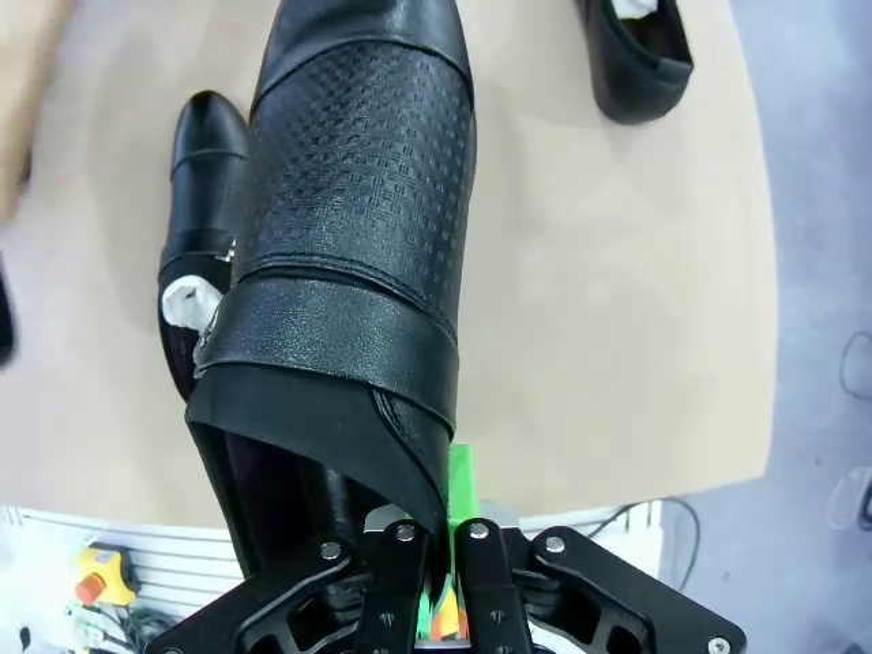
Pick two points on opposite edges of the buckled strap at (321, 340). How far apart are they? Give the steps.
True size ≈ 6.1 cm
Endpoints: (217, 317), (457, 371)
Size in pixels = sqrt((457 - 217)^2 + (371 - 317)^2) = 246 px
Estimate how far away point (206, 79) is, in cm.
37.2
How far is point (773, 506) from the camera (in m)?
1.354
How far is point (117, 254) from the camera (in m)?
0.396
